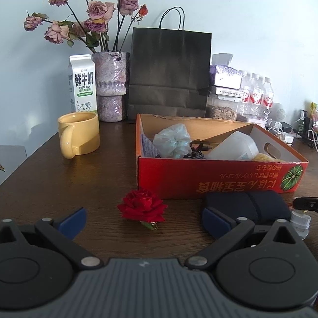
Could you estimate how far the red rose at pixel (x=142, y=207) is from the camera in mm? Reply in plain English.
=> The scene depth at the red rose at pixel (x=142, y=207) is 211 millimetres.
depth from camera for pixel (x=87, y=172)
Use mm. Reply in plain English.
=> As far as I can tell, pixel (x=87, y=172) is 318 millimetres from the camera.
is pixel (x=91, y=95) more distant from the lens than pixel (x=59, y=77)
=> no
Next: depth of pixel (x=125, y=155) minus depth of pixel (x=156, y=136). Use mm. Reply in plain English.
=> Pixel (x=125, y=155) is more remote from the camera than pixel (x=156, y=136) by 82 millimetres.
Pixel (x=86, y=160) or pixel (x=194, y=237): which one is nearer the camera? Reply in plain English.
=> Of pixel (x=86, y=160) and pixel (x=194, y=237), the camera is closer to pixel (x=194, y=237).
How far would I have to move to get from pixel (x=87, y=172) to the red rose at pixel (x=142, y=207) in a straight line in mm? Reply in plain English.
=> Measured point to point, pixel (x=87, y=172) and the red rose at pixel (x=142, y=207) are 158 millimetres apart.
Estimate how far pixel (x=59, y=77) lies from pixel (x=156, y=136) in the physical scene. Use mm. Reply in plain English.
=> Taking depth into account, pixel (x=156, y=136) and pixel (x=59, y=77) are 573 millimetres apart.
